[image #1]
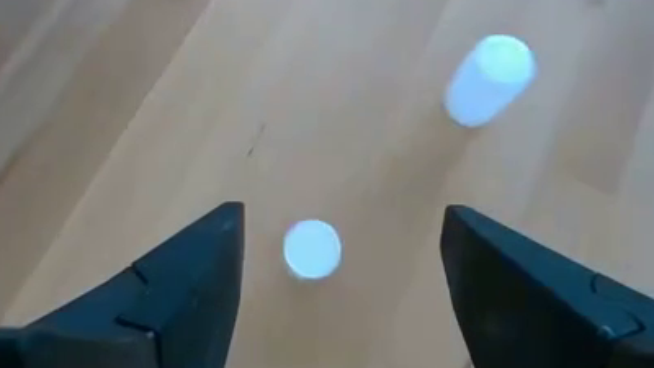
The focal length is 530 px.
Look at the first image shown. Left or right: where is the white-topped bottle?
right
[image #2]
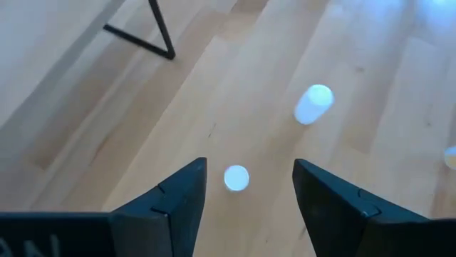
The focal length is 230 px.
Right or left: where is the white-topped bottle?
right
